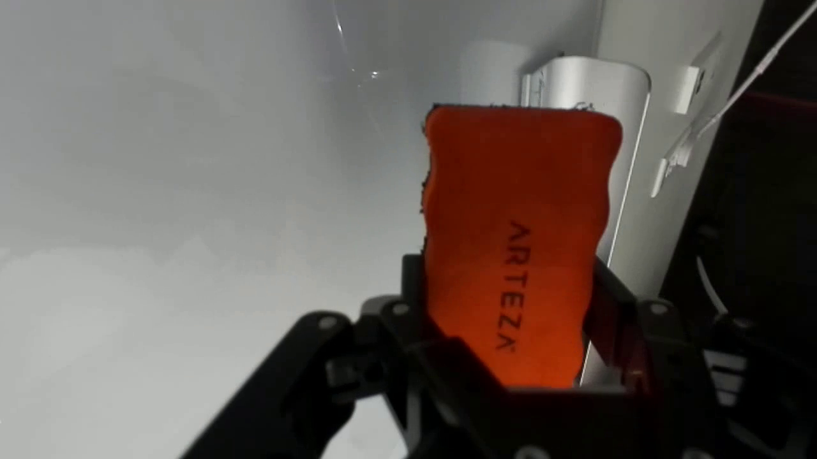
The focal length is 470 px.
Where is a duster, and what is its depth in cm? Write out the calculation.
Position in the image: (520, 191)
Opposite edges: (426, 243), (595, 250)
Apparent span = √((595 − 426)² + (250 − 243)²) = 169 px
Real span ≈ 5.1 cm
Distance from the camera = focal length × real span / apparent span = 470 × 5.1 / 169 = 14.2 cm
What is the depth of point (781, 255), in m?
1.270
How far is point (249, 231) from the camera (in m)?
0.181
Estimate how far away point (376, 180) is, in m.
0.223
